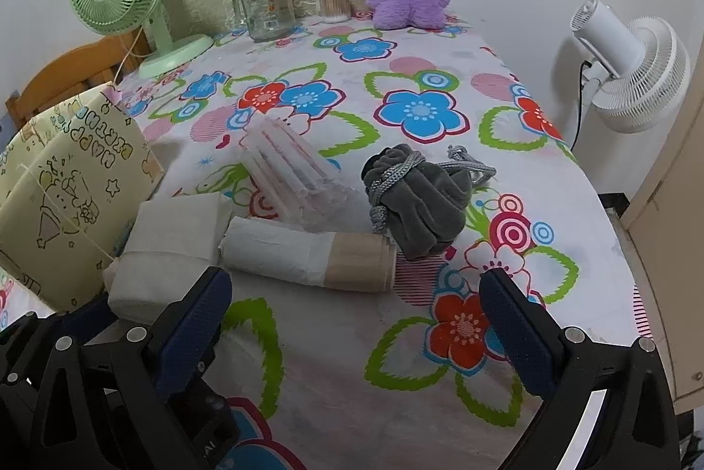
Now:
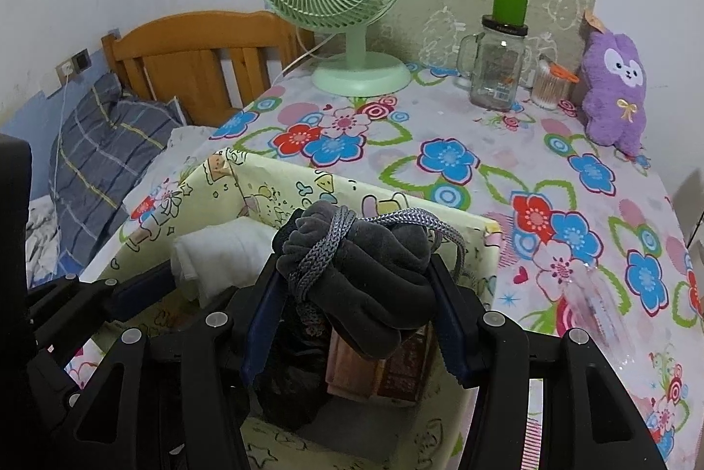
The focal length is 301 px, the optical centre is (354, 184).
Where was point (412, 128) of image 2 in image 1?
[189, 77]
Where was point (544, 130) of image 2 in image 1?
[318, 36]
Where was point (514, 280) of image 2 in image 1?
[216, 147]
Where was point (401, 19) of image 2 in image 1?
[204, 1]
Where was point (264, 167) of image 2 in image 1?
[41, 118]
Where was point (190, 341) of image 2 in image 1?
on the gripper
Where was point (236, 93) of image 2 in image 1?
hidden
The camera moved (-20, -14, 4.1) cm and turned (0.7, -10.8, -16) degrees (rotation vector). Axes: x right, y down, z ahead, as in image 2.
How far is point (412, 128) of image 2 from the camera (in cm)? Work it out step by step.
Match in image 1: (189, 77)
Lens distortion: too large to triangulate
Depth ≈ 39.2 cm
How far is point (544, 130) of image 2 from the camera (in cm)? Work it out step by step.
Match in image 1: (318, 36)
Lens distortion: too large to triangulate
Depth ≈ 39.2 cm
